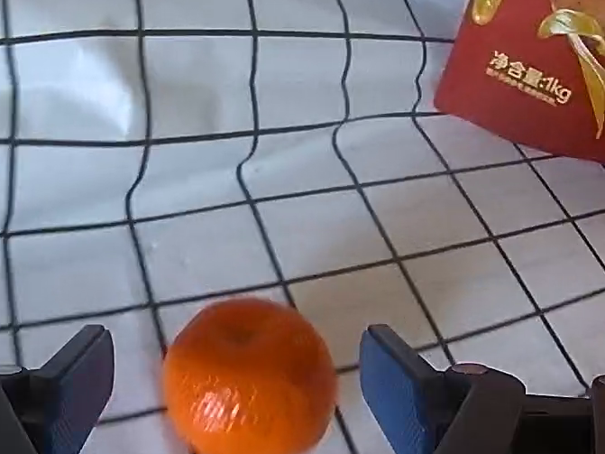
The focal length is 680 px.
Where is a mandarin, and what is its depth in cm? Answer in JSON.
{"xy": [249, 375], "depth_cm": 16.7}
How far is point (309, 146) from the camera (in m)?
0.278
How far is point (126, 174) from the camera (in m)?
0.238
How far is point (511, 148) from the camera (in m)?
0.307
